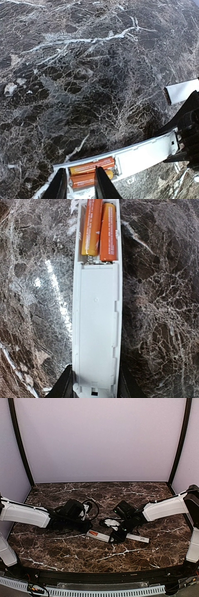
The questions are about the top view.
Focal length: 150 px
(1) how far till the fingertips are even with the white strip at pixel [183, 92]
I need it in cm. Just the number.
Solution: 12.9
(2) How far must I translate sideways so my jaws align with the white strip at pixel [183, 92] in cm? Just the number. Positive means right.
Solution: +17.0
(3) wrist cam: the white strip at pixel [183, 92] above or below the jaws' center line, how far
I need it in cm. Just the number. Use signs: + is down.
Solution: -0.3
